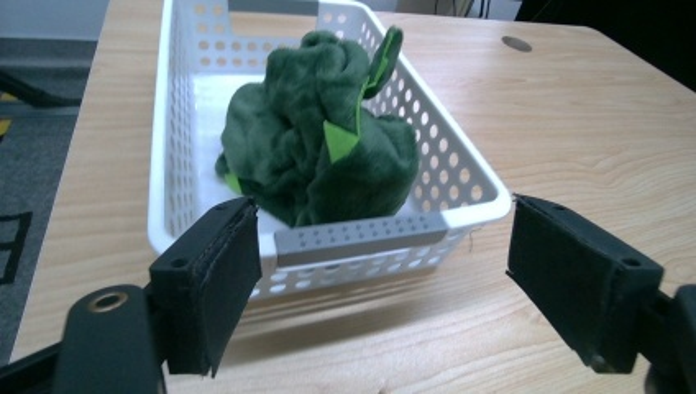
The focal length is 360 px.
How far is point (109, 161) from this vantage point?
24.7cm

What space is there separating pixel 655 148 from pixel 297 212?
1.415ft

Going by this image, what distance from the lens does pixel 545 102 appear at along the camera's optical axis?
42.8 cm

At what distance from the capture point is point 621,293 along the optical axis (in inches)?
2.54

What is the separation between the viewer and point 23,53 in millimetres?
1196

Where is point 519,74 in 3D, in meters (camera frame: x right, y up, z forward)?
(0.229, 0.161, 0.466)

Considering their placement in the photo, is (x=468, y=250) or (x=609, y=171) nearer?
(x=468, y=250)

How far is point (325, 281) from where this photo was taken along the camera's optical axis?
0.204m

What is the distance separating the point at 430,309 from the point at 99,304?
0.189 m

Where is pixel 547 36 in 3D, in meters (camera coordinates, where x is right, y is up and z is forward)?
(0.338, 0.268, 0.592)

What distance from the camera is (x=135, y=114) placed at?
0.285 meters

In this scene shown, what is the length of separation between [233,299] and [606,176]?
38.9cm

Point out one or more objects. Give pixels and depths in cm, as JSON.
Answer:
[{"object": "green cloth", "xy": [317, 137], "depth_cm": 18.5}, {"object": "basket", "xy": [458, 168], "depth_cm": 21.7}]

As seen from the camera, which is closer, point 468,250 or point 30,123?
point 468,250

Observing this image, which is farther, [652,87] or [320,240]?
[652,87]

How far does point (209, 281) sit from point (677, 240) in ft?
1.272

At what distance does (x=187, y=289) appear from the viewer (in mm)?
63

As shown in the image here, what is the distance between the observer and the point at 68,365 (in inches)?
1.89
